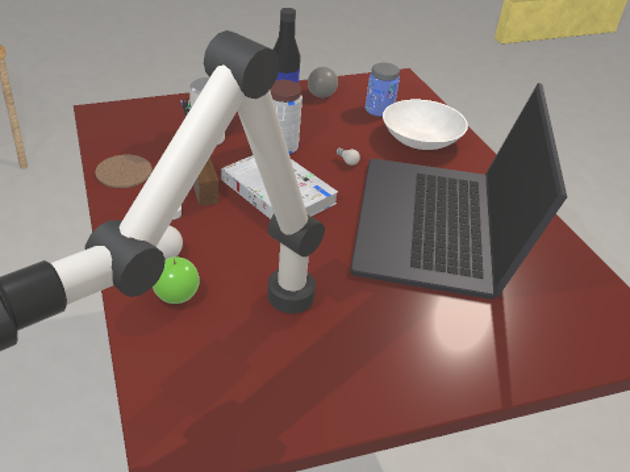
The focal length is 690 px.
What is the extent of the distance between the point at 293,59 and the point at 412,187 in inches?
13.55

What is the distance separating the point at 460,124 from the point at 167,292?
0.731m

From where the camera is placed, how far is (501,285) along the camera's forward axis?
1.049m

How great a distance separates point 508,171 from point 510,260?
0.688 ft

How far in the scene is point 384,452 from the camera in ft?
5.428

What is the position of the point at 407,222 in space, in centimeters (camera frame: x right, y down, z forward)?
(15.4, -2.3, 118.0)

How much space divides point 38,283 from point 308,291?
481 mm

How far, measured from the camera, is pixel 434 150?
4.544ft

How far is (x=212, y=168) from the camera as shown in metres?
1.191

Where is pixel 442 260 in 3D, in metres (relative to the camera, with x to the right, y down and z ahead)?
(0.200, 0.039, 1.110)

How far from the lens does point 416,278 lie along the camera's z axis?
1076 millimetres

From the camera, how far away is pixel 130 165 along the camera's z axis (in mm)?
1260

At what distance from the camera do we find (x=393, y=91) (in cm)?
143.5

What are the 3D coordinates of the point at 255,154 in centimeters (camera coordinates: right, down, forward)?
(-6.9, -9.5, 79.5)

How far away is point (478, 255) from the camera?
1.128 m

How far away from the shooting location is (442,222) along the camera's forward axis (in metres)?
1.186

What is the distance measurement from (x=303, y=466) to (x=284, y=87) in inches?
27.48
